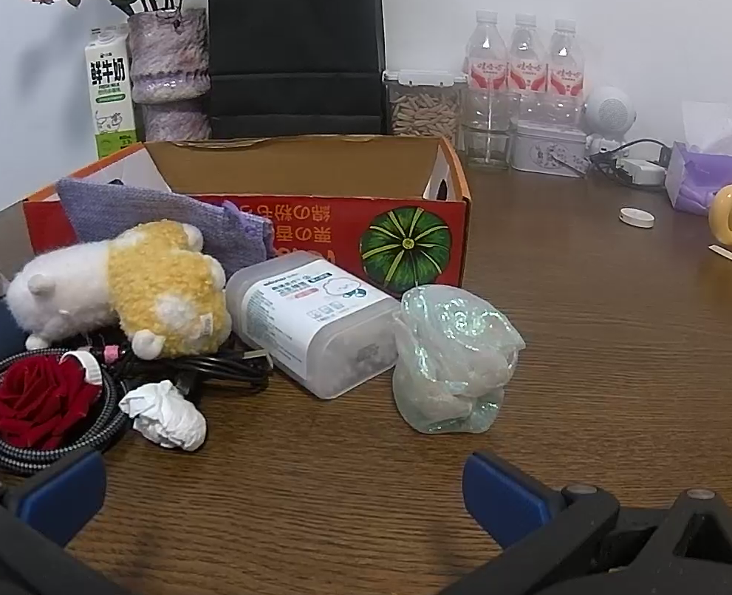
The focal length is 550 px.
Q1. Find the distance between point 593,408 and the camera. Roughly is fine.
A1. About 27 centimeters.

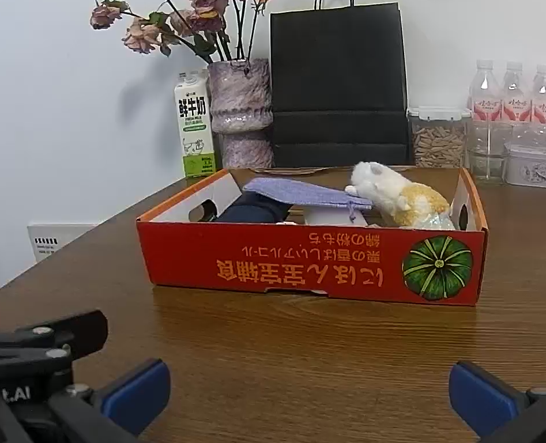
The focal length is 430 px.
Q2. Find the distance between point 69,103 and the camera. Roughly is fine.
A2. About 112 centimeters.

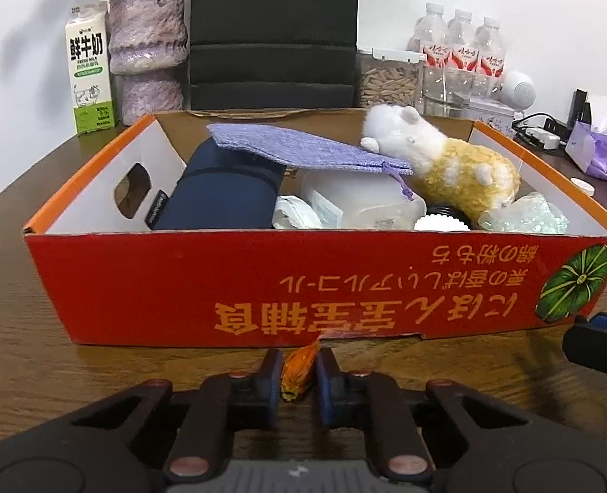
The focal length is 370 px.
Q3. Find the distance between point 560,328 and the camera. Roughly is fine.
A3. About 20 centimeters.

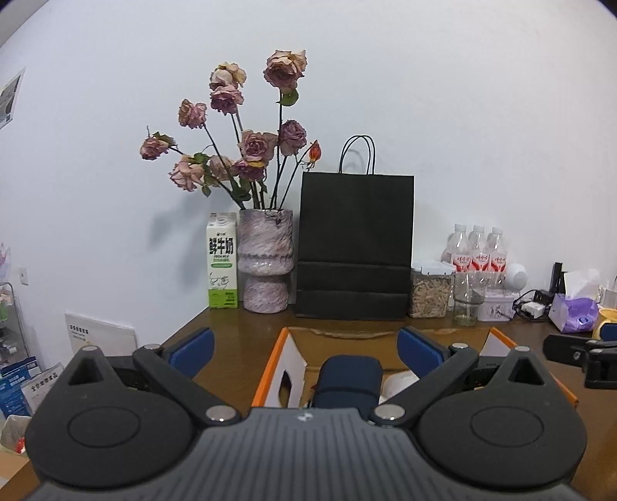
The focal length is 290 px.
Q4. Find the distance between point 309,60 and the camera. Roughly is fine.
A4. About 66 centimeters.

